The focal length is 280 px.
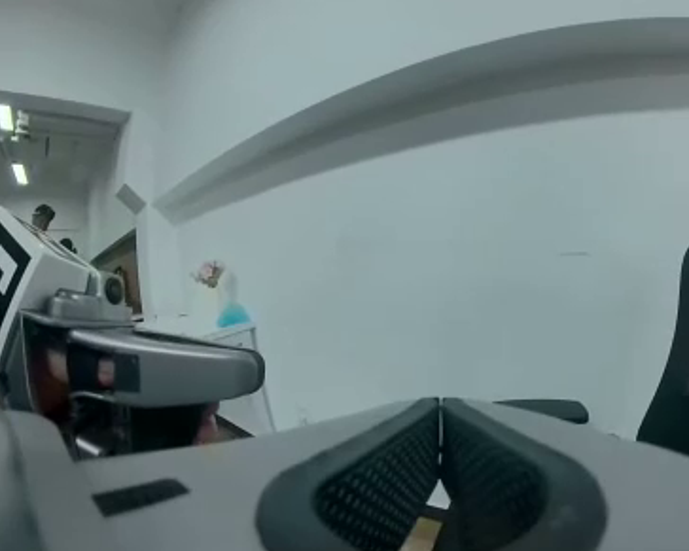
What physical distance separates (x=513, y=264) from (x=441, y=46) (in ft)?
1.800

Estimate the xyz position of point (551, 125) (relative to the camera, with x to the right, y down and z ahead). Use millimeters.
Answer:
(462, -356, 490)

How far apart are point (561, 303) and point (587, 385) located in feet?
0.738

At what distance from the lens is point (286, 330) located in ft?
3.906

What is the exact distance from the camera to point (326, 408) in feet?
3.641

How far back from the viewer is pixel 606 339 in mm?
467

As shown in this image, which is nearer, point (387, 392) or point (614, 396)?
point (614, 396)

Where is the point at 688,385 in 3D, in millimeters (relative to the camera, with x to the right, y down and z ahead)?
(568, 225, 251)

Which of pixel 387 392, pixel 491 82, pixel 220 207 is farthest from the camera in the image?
pixel 220 207

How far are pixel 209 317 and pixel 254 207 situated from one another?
22.70 inches

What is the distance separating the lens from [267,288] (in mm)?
1239

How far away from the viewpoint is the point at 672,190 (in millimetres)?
326

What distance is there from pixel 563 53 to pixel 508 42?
149 mm

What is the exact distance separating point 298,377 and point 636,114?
1406 mm

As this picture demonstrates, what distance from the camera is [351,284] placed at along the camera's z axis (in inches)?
36.95

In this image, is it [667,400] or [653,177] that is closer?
[667,400]

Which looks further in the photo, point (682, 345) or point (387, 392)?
point (387, 392)

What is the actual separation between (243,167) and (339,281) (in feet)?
2.453

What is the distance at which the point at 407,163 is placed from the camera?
29.76 inches

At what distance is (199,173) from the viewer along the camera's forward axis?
4.344ft

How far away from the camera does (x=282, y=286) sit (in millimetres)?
1171

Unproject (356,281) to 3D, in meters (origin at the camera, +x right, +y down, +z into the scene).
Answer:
(0.037, 0.018, 0.921)

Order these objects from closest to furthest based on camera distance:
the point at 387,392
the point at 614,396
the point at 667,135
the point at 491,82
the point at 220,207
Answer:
1. the point at 667,135
2. the point at 614,396
3. the point at 491,82
4. the point at 387,392
5. the point at 220,207
